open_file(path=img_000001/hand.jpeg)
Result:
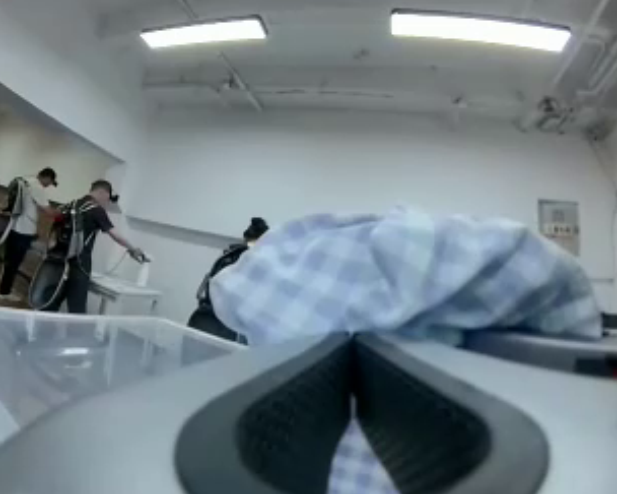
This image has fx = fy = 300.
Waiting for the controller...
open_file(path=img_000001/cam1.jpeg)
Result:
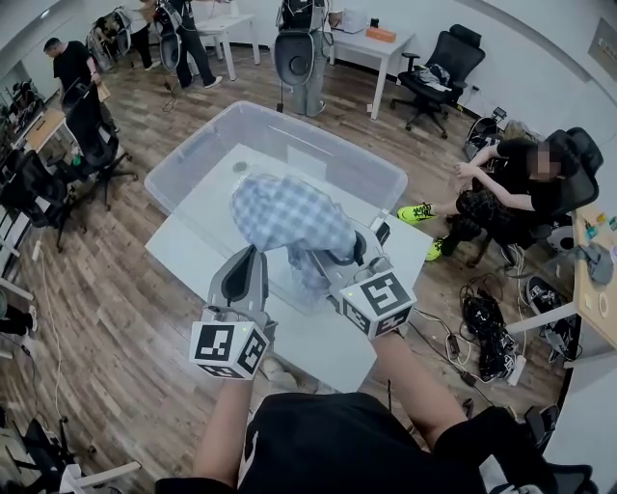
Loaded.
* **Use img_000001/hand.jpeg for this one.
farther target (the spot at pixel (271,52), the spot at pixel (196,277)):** The spot at pixel (196,277).
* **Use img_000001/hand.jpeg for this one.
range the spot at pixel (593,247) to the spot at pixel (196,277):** 4.04 m.
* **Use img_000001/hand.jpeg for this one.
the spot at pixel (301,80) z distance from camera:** 2.75 m.
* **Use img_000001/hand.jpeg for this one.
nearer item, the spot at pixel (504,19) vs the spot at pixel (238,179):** The spot at pixel (504,19).
